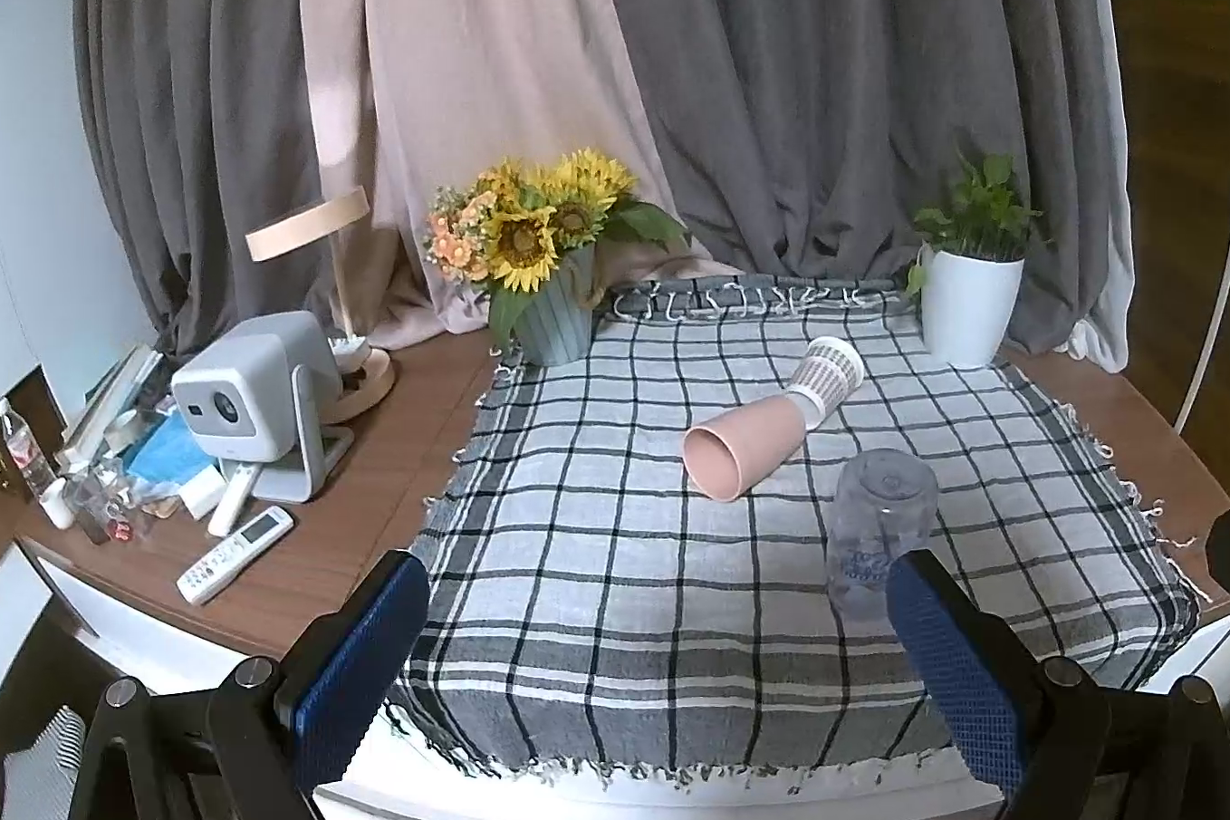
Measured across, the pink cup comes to 6.8 cm.
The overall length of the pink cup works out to 12.4 cm.
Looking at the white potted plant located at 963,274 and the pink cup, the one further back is the white potted plant.
